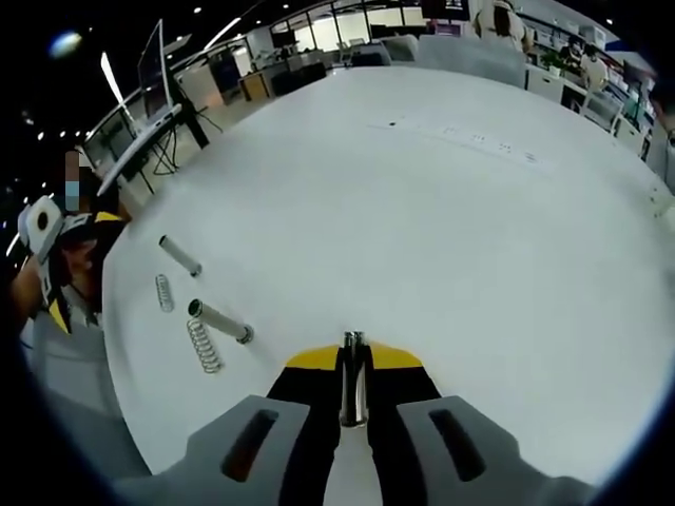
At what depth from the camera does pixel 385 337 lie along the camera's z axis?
134 millimetres

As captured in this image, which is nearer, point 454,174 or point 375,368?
point 375,368

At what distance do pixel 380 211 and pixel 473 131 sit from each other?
0.742 ft

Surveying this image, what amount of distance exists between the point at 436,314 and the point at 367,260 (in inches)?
2.60

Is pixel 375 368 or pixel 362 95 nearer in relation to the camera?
pixel 375 368

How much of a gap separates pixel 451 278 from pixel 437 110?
1.117 ft

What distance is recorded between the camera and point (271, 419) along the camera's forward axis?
0.172 feet

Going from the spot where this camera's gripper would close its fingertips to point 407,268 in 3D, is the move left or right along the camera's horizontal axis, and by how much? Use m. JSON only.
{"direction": "right", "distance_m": 0.041}

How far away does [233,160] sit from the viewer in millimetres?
355

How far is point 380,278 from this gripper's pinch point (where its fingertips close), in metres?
0.057

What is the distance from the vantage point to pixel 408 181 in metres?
0.217

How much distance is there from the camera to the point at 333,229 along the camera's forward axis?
198 millimetres

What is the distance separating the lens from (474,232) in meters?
0.166

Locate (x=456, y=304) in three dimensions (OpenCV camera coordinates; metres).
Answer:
(0.075, 0.038, 0.137)

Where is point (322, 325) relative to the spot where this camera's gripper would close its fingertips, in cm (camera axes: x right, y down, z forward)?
(-2.1, -0.9, 2.3)

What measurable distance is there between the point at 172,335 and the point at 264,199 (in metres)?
0.188

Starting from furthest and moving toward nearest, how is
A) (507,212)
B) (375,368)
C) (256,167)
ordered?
(256,167)
(507,212)
(375,368)

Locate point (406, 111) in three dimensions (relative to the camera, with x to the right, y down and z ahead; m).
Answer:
(0.108, -0.248, 0.338)

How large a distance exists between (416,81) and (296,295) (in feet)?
2.116

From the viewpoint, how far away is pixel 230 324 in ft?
0.437

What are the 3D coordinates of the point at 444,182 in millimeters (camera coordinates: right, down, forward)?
(101, -68, 207)

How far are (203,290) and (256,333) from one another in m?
0.086

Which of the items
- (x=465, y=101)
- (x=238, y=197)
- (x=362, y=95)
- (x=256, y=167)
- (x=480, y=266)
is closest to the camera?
(x=480, y=266)

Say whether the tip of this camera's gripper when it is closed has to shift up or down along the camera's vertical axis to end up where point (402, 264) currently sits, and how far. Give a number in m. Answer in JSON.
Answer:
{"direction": "up", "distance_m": 0.050}

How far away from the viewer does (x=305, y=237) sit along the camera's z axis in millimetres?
199

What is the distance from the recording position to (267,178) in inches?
10.96

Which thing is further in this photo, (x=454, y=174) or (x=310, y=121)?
(x=310, y=121)
